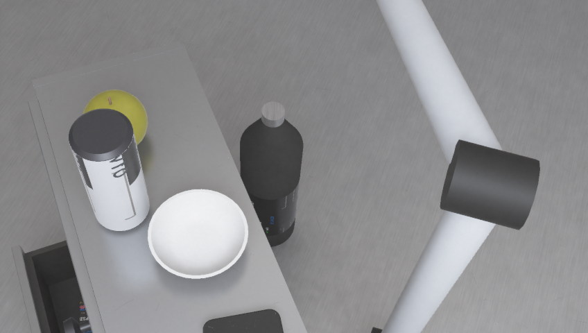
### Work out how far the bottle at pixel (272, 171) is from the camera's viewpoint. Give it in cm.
approx. 102.8 centimetres

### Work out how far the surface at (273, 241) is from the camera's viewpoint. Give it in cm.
approx. 121.0 centimetres

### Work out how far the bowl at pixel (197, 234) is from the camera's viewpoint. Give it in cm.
approx. 73.0 centimetres

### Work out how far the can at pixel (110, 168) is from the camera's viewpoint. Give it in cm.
approx. 63.3 centimetres

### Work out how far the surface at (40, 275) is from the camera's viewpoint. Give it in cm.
approx. 110.4 centimetres

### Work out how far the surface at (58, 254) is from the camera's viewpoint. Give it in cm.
approx. 109.4 centimetres

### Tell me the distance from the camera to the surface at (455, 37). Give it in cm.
approx. 148.4 centimetres

